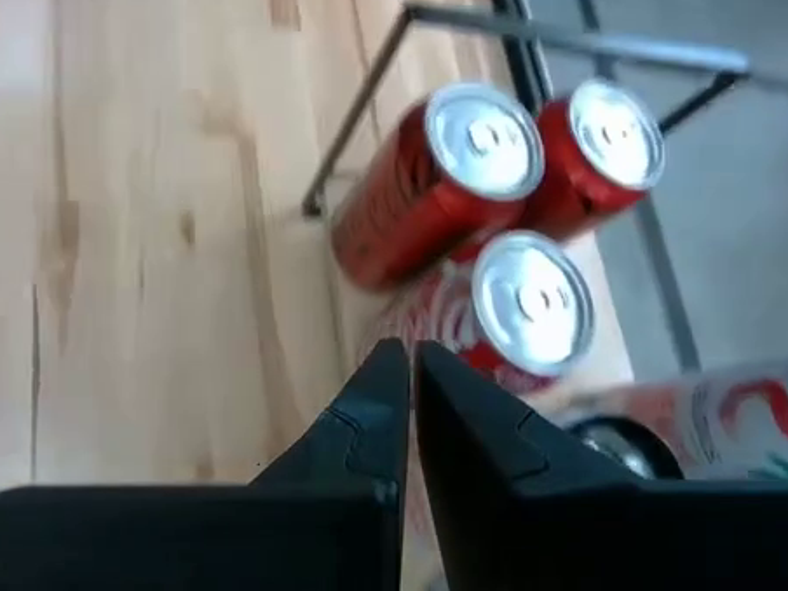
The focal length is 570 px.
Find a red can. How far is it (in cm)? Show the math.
Location: (598, 128)
Edge pixels: (584, 230), (610, 84)
Size in pixels = sqrt((610 - 584)^2 + (230 - 84)^2) = 148 px
Physical size ≈ 7.0 cm
Distance from the camera = focal length * physical size / size in pixels = 570 * 7.0 / 148 = 27.0 cm
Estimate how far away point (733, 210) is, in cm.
186.9
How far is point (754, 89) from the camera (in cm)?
213.4
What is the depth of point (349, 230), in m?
0.295
